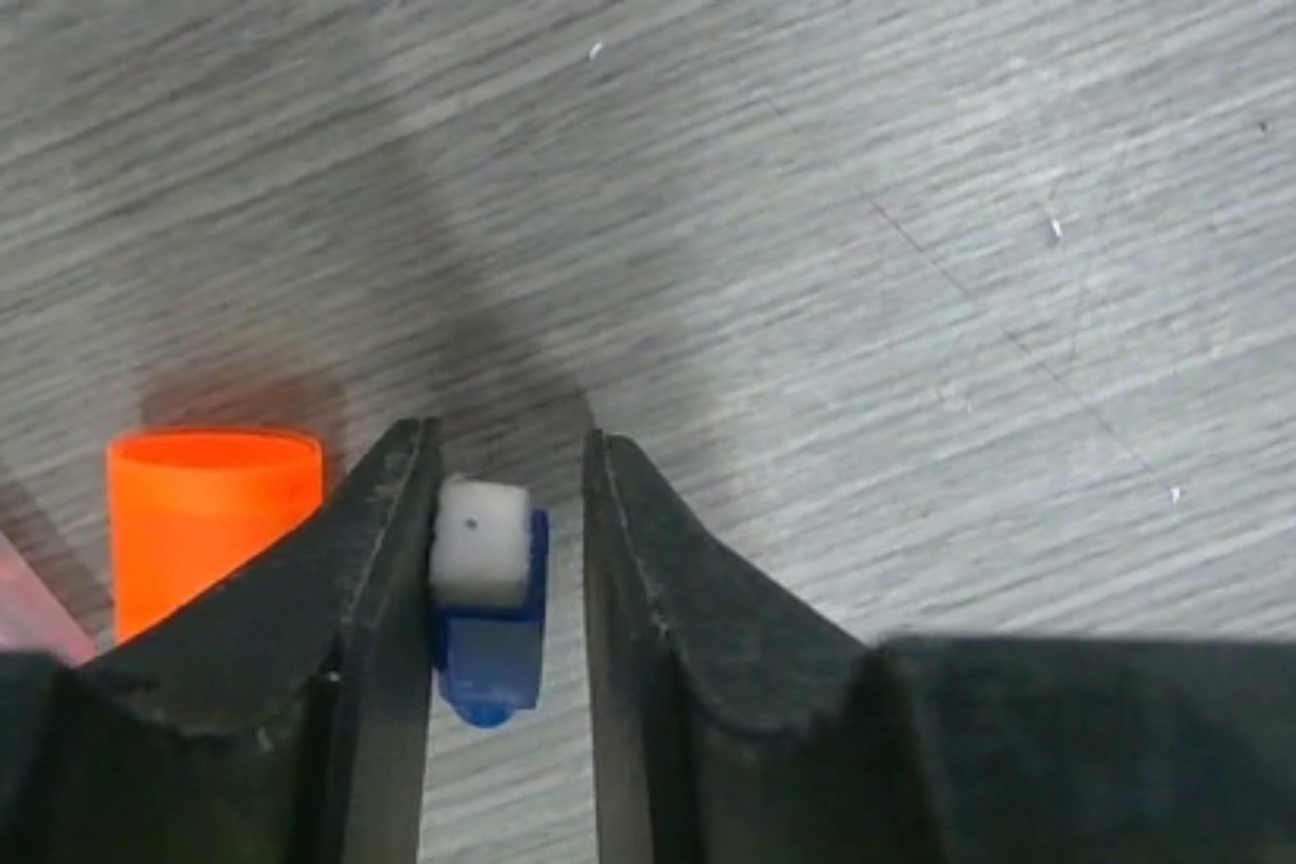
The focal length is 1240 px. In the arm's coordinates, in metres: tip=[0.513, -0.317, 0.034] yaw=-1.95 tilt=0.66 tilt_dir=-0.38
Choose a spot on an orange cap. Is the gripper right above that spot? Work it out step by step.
Orange cap: at (203, 499)
Going straight down, the gripper lands at: (506, 448)
Gap right in the image ~ -0.035 m
Gap up in the image ~ -0.004 m
Image right, in the arm's axes = (cos(yaw), sin(yaw)) = (cos(-1.95), sin(-1.95)) = (-0.370, -0.929)
Image up, in the arm's axes = (-sin(yaw), cos(yaw)) = (0.929, -0.370)
Move = gap right * image right + gap up * image up = -0.035 * (-0.370, -0.929) + (-0.004) * (0.929, -0.370) = (0.009, 0.034) m
Goal = tip + move = (0.513, -0.317) + (0.009, 0.034) = (0.522, -0.283) m
Length of the move = sqrt(0.009**2 + 0.034**2) = 0.035 m
Lined up (within 0.02 m)? 0.035 >= 0.02, so no
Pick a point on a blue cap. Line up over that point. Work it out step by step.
Blue cap: at (484, 648)
Going straight down, the gripper lands at: (506, 448)
Gap right in the image ~ -0.002 m
Gap up in the image ~ -0.014 m
Image right, in the arm's axes = (cos(yaw), sin(yaw)) = (cos(-1.95), sin(-1.95)) = (-0.370, -0.929)
Image up, in the arm's axes = (-sin(yaw), cos(yaw)) = (0.929, -0.370)
Move = gap right * image right + gap up * image up = -0.002 * (-0.370, -0.929) + (-0.014) * (0.929, -0.370) = (-0.012, 0.007) m
Goal = tip + move = (0.513, -0.317) + (-0.012, 0.007) = (0.501, -0.310) m
Length of the move = sqrt((-0.012)**2 + 0.007**2) = 0.014 m
Lined up already (within 0.02 m)? 0.014 < 0.02, so yes
